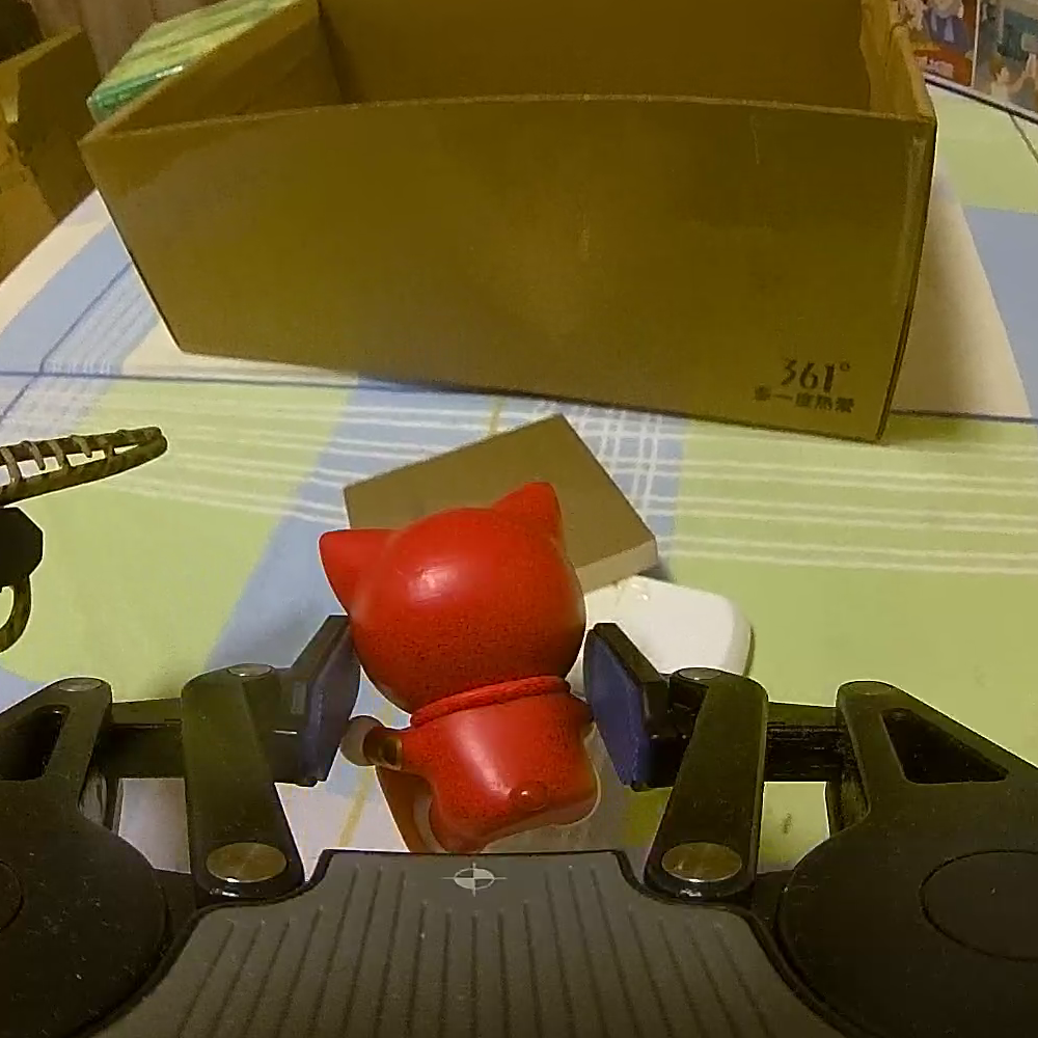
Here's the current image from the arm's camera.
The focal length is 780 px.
Prompt: Width across the red toy at (x=465, y=603), please.
Response: Roughly 1.3 inches.

Prompt: So how far away from us is the red toy at (x=465, y=603) in this picture?
Response: Roughly 4.7 inches.

